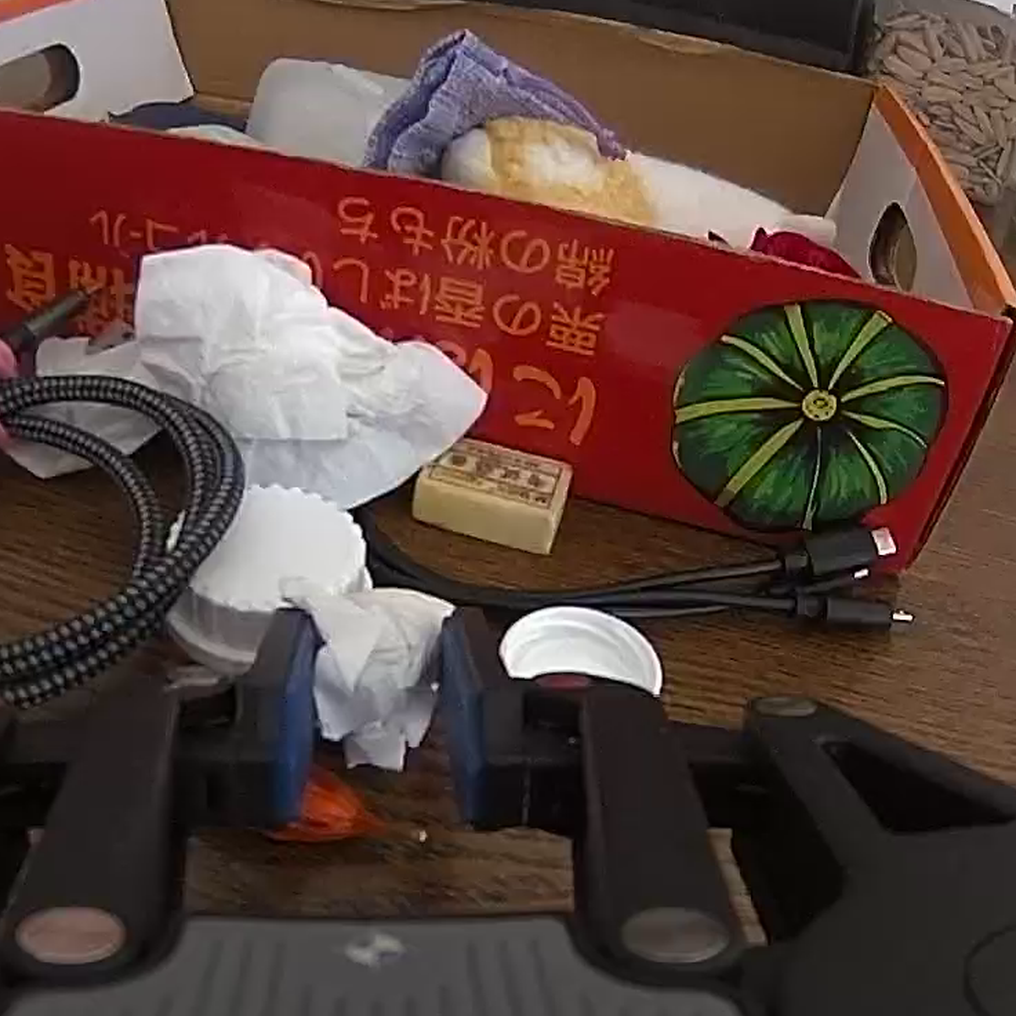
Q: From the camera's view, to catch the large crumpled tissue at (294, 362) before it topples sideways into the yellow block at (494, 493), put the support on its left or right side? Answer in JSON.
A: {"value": "right"}
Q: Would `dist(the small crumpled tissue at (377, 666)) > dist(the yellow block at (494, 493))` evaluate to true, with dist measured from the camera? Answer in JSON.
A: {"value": "no"}
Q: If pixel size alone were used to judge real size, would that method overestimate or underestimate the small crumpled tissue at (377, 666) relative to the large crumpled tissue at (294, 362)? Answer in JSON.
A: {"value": "overestimate"}
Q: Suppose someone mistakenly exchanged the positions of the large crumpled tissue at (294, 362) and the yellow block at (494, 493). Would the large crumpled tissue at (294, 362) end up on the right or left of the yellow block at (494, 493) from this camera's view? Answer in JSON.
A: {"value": "right"}
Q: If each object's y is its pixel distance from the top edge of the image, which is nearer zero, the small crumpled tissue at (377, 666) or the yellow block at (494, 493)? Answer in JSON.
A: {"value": "the yellow block"}
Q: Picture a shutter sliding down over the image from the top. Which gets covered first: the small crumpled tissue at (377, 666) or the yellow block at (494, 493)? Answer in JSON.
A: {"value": "the yellow block"}
